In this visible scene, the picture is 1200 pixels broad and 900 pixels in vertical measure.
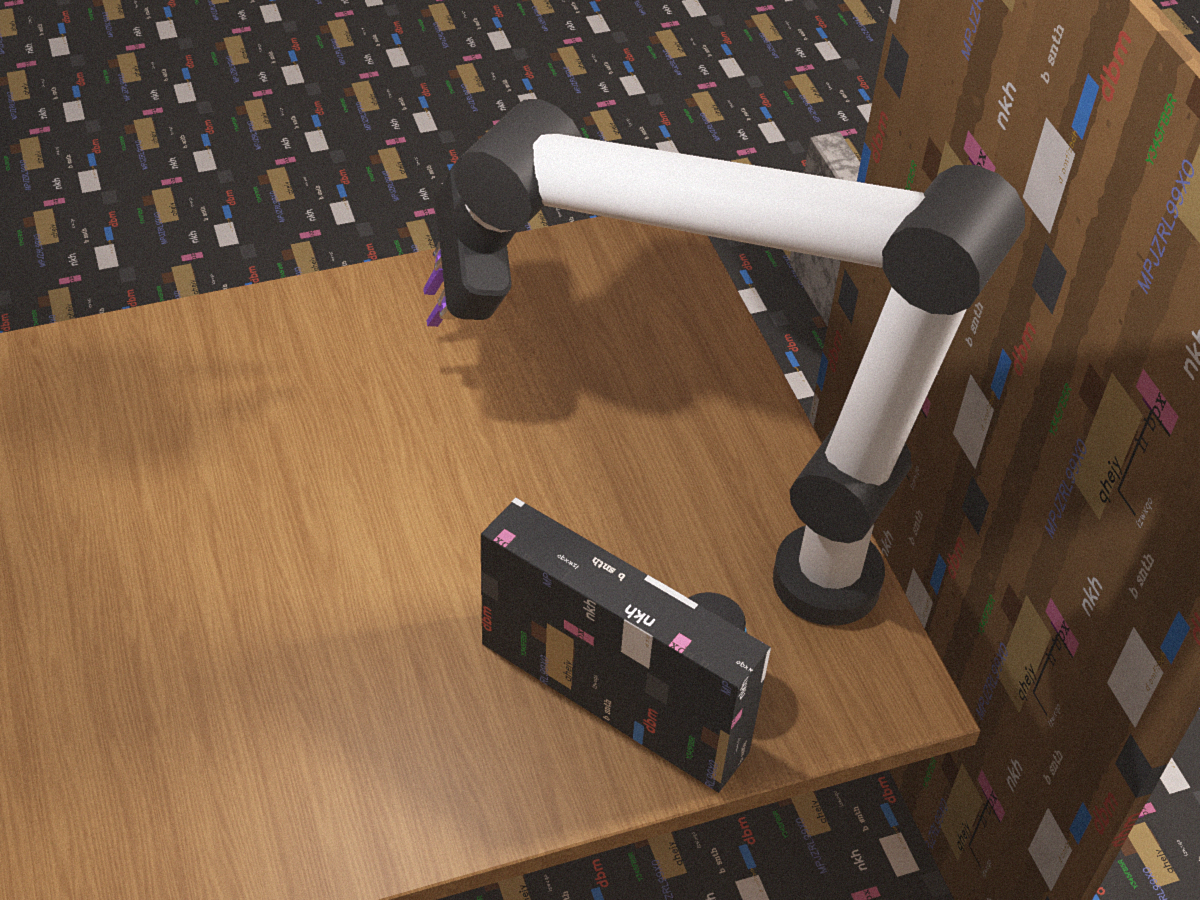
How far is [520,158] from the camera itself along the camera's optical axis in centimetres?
155.2

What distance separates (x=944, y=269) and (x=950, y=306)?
3.6 centimetres

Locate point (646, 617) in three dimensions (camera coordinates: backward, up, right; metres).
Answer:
(-1.541, -0.148, 0.041)

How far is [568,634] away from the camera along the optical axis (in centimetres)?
161.4

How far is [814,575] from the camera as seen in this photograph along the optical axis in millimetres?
1745

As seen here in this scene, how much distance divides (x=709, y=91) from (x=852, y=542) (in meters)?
2.177

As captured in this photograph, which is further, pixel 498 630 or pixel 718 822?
pixel 718 822

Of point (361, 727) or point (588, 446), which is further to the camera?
point (588, 446)

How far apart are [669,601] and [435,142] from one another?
217.4cm

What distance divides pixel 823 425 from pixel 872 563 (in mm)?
821

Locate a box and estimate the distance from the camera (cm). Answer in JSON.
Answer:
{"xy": [620, 643], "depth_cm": 156.7}

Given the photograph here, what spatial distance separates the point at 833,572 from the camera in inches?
68.13

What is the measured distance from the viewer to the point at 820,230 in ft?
4.703

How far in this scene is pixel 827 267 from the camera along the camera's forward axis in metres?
3.179

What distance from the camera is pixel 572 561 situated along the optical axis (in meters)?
1.578

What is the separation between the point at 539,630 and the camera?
164.2 centimetres

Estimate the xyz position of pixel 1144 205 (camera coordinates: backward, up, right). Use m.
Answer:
(-1.660, 0.233, 0.519)

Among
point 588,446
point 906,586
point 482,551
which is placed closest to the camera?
point 482,551
